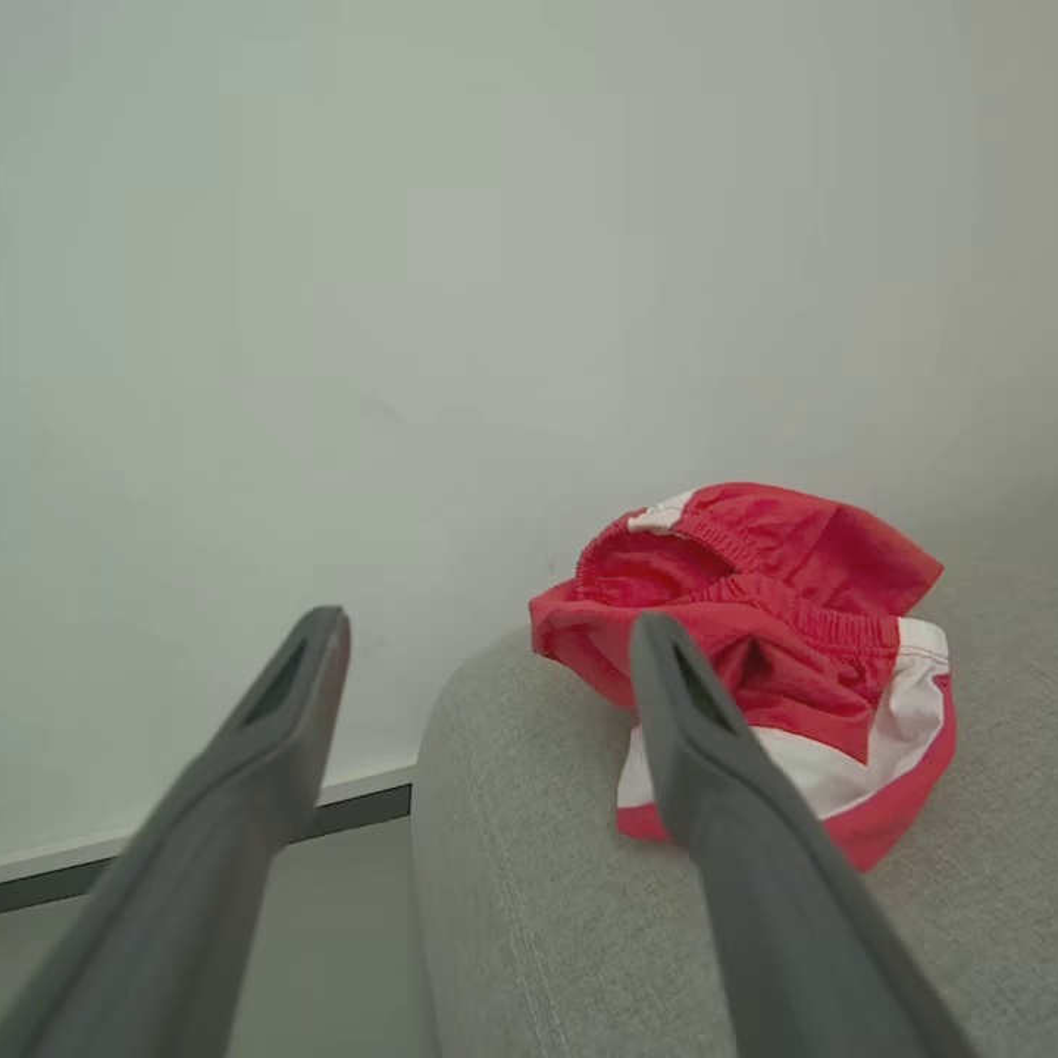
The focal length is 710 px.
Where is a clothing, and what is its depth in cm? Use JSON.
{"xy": [791, 582], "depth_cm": 28.8}
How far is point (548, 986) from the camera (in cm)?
24.5
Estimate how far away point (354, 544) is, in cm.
64.2
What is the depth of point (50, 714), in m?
0.650
